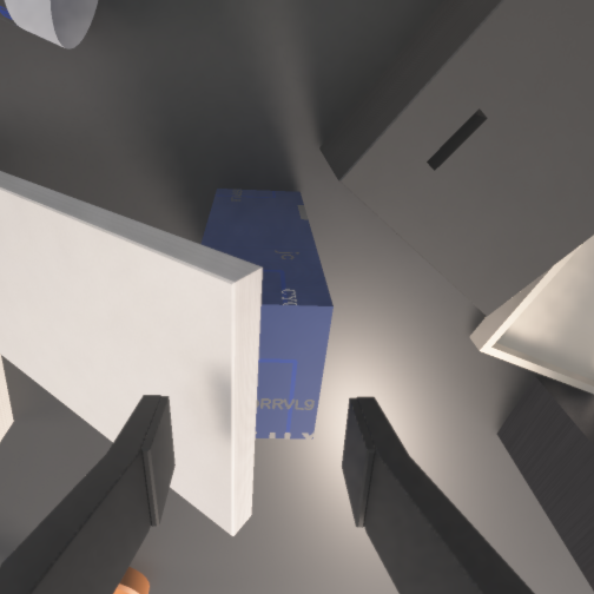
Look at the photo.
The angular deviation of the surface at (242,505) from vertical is 37 degrees.
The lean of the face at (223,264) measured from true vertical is 0 degrees.
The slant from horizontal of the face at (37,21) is 50 degrees.
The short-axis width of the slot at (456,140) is 0.2 inches.
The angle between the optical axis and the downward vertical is 30 degrees.
